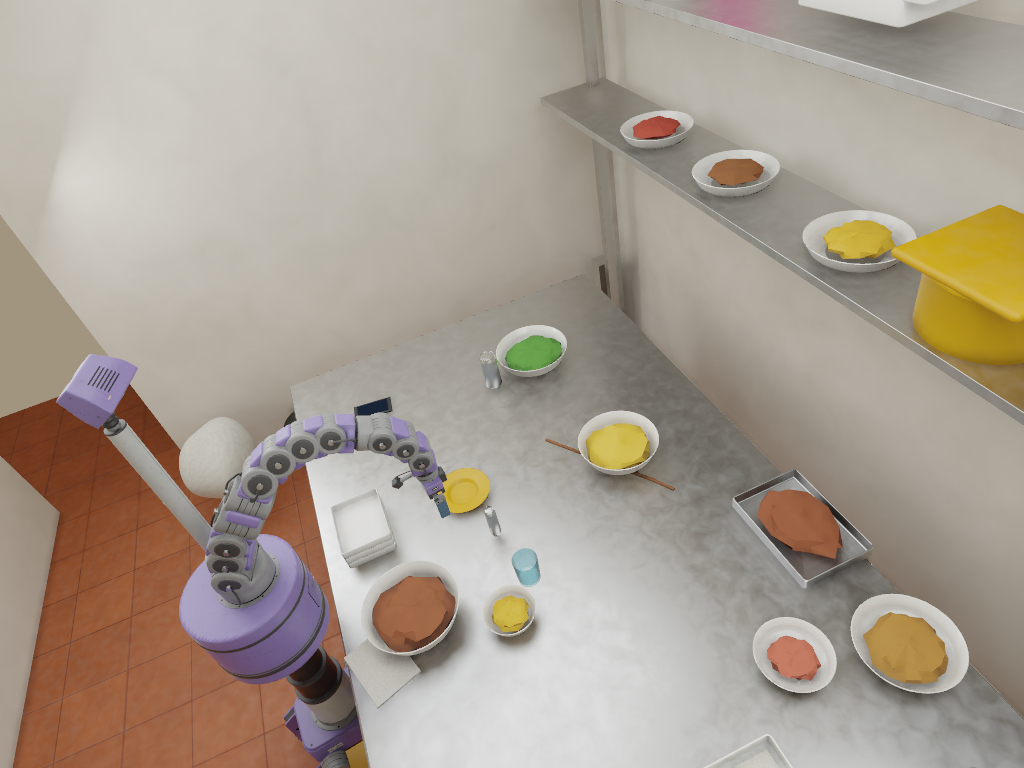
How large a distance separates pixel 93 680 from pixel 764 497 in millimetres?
3110

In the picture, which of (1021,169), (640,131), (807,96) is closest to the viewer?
(1021,169)

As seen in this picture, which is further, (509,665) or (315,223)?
(315,223)

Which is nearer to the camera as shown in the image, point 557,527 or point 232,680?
point 557,527

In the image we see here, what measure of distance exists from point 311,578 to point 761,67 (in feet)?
7.411

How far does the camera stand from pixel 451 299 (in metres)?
3.834

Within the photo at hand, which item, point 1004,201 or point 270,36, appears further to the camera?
point 270,36

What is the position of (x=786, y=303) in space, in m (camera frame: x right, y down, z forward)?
(1.117, -0.328, 2.696)

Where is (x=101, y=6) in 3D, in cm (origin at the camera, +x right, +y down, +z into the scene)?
(-154.8, -142.4, 249.9)

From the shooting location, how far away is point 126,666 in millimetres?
3124

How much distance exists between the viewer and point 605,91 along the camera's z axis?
121.41 inches

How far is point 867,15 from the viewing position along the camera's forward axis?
145.8 cm

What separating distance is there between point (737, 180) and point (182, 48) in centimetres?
223.2

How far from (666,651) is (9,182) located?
10.058 ft

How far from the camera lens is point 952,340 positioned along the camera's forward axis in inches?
58.22

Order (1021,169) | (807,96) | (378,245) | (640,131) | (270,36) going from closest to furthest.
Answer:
(1021,169) → (807,96) → (640,131) → (270,36) → (378,245)

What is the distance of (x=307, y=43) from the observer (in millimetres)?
2819

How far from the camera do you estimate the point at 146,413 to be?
4.556 meters

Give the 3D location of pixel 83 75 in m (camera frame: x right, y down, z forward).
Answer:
(-1.682, -1.211, 2.600)

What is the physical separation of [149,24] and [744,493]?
9.235 feet

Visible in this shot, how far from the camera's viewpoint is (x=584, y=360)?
2770 mm

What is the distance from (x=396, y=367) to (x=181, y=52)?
1.533m

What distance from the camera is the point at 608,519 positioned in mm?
2170
